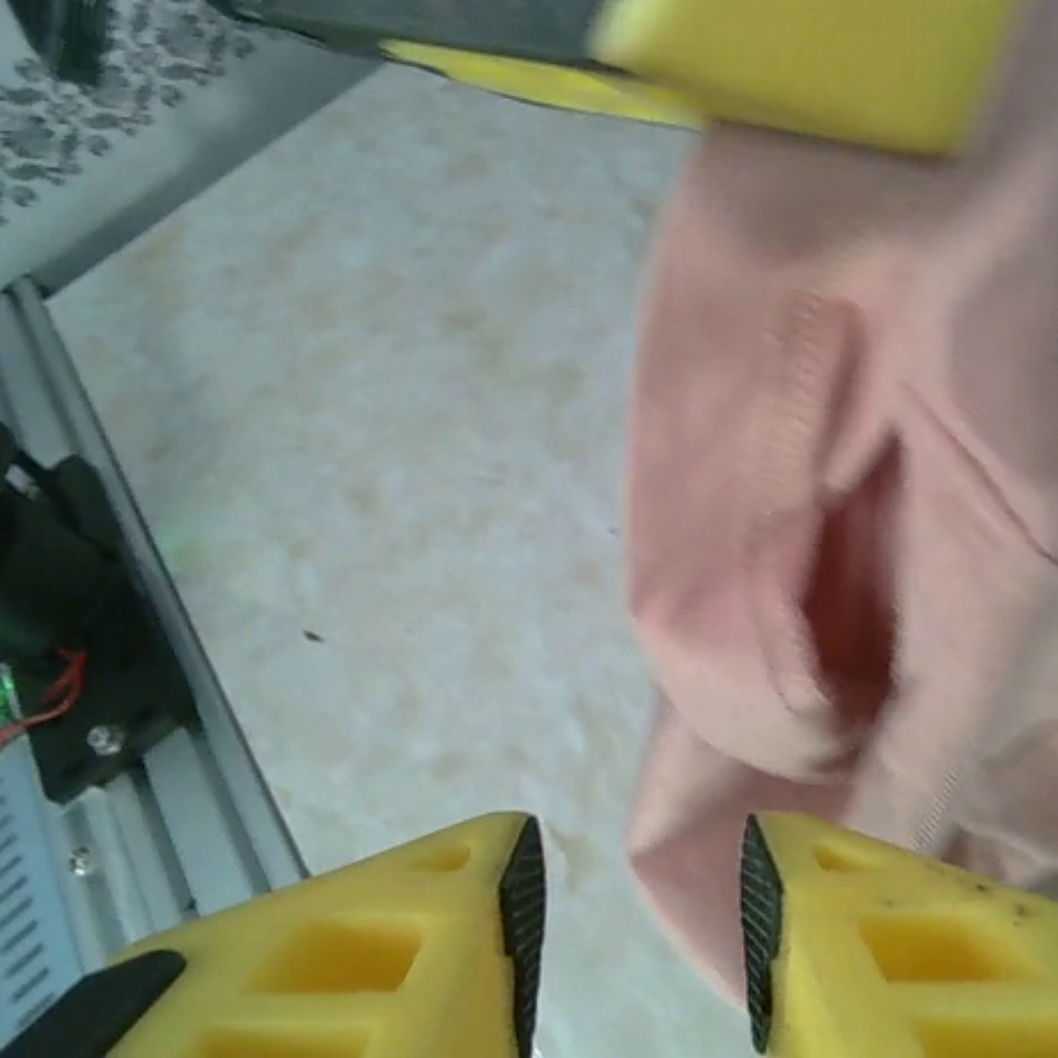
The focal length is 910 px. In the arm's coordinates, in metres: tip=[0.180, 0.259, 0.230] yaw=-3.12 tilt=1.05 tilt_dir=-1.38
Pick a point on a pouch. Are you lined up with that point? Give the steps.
Pouch: at (822, 529)
Going straight down, the gripper lands at: (842, 1015)
Gap right in the picture ≈ 0.021 m, ignoring height (the point only appears left of the landing spot because of the viewpoint)
Gap up in the picture ≈ 0.050 m
Picture right, in the arm's axes = (cos(yaw), sin(yaw)) = (cos(-3.12), sin(-3.12)) = (-1.000, -0.022)
Picture up, in the arm's axes = (-sin(yaw), cos(yaw)) = (0.022, -1.000)
Move = gap right × picture right + gap up × picture up = 0.021 × (-1.000, -0.022) + 0.050 × (0.022, -1.000) = (-0.020, -0.050) m
Goal = tip + move = (0.180, 0.259) + (-0.020, -0.050) = (0.160, 0.209) m
Length of the move = √((-0.020)² + (-0.050)²) = 0.054 m
Lined up (within 0.02 m)? 0.054 ≥ 0.02, so no
